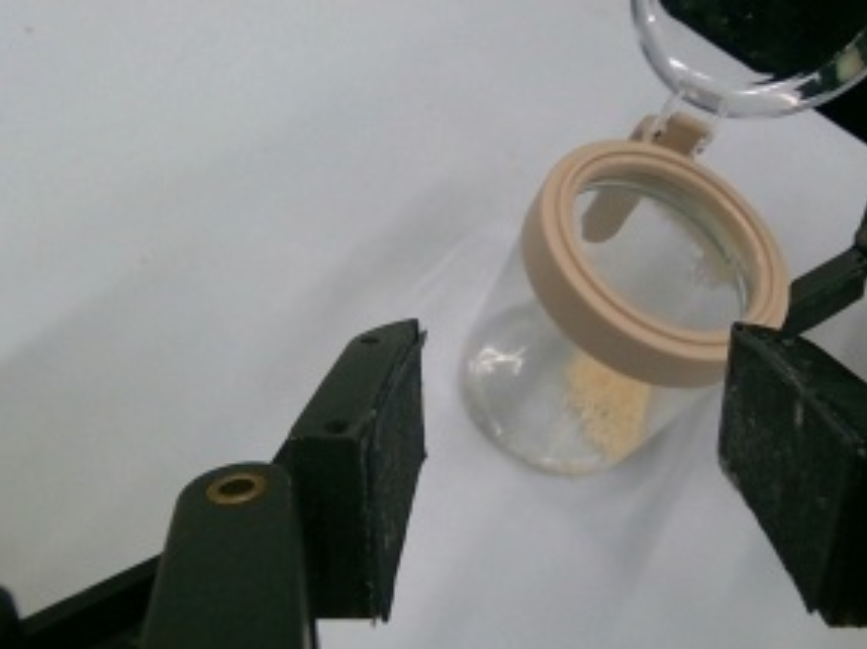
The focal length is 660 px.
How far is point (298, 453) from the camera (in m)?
0.074
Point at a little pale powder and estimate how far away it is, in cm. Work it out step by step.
Location: (610, 395)
Opposite edges: (567, 392), (643, 428)
Size in the image = √((643 − 567)² + (428 − 392)²) = 84 px
Physical size ≈ 2.7 cm
Depth = focal length × physical size ÷ size in the image = 660 × 2.7 ÷ 84 = 21.2 cm
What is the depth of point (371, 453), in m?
0.077
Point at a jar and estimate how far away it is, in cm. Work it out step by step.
Location: (644, 265)
Opposite edges: (465, 404), (740, 199)
Size in the image = √((740 − 465)² + (404 − 199)²) = 343 px
Physical size ≈ 12.0 cm
Depth = focal length × physical size ÷ size in the image = 660 × 12.0 ÷ 343 = 23.1 cm
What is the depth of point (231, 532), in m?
0.065
